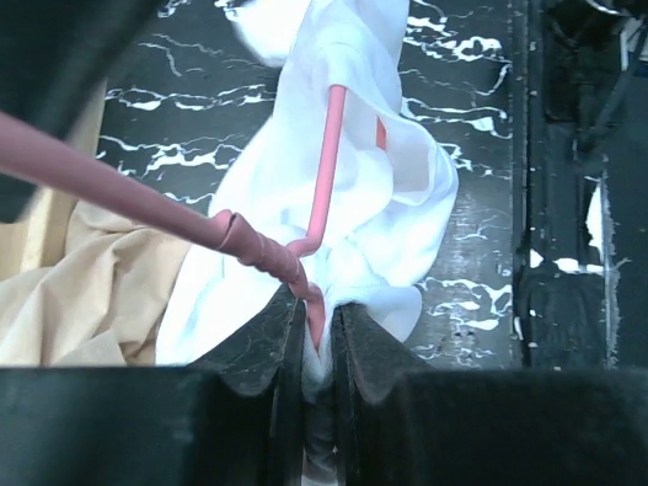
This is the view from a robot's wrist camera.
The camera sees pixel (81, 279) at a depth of 36.7 centimetres.
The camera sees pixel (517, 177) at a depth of 42.5 centimetres.
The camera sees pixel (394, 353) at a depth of 8.7 centimetres.
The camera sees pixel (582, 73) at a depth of 43.3 centimetres.
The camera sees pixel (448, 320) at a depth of 40.6 centimetres.
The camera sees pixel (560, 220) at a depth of 41.7 centimetres.
